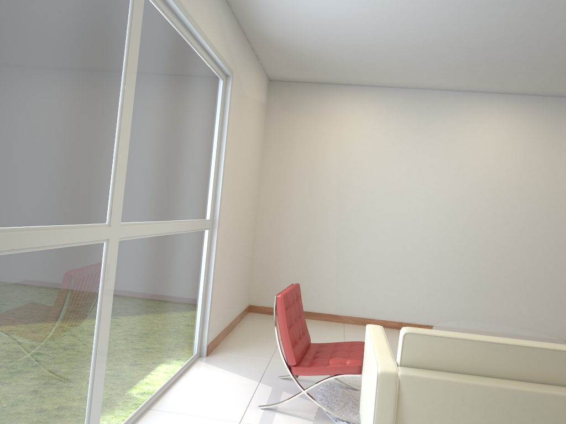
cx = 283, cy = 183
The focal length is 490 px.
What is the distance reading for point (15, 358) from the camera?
1.89 meters

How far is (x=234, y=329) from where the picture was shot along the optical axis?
18.5ft

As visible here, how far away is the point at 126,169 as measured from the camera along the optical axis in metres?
2.73

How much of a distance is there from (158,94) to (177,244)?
1183mm

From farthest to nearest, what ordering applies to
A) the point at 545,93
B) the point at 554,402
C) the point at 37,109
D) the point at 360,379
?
the point at 545,93
the point at 360,379
the point at 554,402
the point at 37,109

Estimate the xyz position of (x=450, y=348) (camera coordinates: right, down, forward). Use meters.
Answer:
(0.77, 0.76, 2.26)

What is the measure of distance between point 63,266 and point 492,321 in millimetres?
5634

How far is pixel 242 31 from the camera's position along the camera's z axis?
494cm

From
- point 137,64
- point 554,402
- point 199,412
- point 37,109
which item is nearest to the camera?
point 37,109

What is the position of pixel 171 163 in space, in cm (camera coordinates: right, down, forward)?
(-78, -14, 342)

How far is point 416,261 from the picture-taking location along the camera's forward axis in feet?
21.0

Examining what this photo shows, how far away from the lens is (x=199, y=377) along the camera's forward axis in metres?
4.00

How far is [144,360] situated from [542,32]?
166 inches

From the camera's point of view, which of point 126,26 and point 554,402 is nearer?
point 554,402

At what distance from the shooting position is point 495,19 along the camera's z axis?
4.15 metres

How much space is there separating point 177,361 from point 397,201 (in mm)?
3680

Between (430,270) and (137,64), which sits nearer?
(137,64)

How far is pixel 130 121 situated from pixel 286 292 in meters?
1.74

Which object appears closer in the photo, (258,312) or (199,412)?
(199,412)

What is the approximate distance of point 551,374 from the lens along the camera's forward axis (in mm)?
2220

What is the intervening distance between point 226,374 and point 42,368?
228 centimetres

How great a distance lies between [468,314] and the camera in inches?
247

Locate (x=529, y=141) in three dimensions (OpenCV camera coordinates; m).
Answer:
(3.18, -0.54, 6.33)
